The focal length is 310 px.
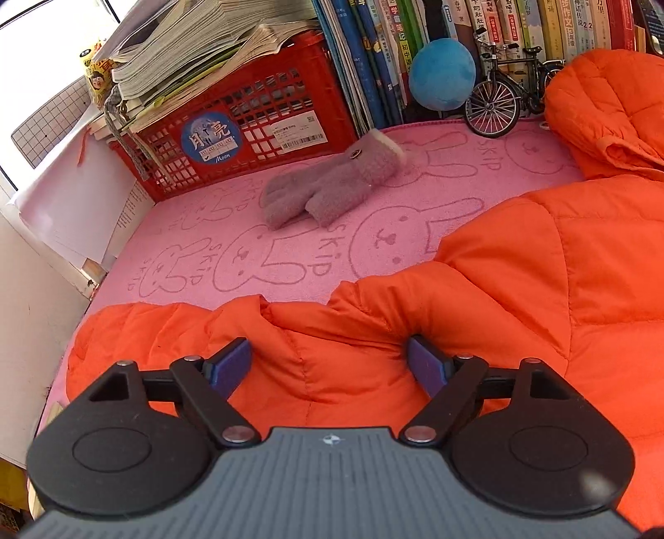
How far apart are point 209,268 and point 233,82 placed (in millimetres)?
206

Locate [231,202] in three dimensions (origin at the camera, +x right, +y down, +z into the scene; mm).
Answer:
(-118, -79, 350)

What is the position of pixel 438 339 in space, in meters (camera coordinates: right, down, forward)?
(0.050, 0.033, 0.137)

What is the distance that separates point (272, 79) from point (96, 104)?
0.298 metres

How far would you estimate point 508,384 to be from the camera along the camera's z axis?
0.084m

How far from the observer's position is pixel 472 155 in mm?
250

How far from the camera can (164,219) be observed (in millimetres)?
407

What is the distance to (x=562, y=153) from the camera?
0.699 feet

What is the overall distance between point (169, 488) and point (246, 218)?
291mm

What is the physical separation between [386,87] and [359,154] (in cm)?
10.0

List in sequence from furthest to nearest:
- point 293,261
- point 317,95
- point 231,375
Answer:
point 317,95 > point 293,261 > point 231,375

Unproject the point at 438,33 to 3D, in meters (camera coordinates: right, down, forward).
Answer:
(0.102, -0.224, 0.219)

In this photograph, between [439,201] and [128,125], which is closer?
[439,201]

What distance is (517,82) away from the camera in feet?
0.806

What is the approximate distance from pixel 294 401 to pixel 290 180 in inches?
8.38

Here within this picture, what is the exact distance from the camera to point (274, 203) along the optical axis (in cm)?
26.7

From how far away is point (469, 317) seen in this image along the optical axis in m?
0.128

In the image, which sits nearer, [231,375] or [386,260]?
[231,375]

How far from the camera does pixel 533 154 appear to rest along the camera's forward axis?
22.4cm

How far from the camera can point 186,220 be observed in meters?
0.368

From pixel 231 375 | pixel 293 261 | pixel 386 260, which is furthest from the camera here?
pixel 293 261

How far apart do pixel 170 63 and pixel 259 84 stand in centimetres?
10.2
